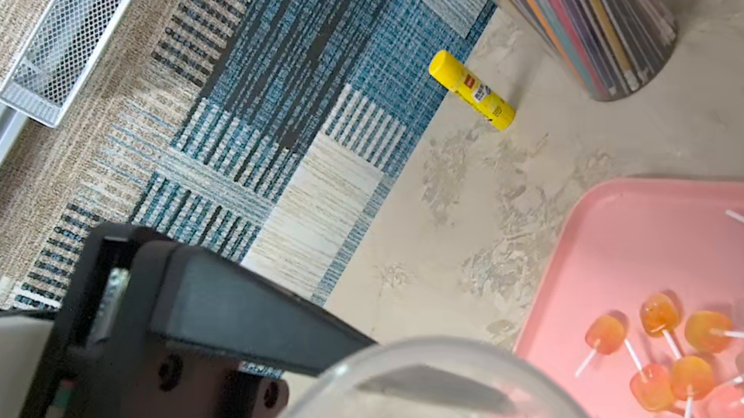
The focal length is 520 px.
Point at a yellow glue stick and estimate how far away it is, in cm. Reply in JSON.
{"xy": [451, 74], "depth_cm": 49.2}
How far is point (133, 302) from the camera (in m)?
0.115
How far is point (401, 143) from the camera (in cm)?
74.9
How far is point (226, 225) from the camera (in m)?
0.685
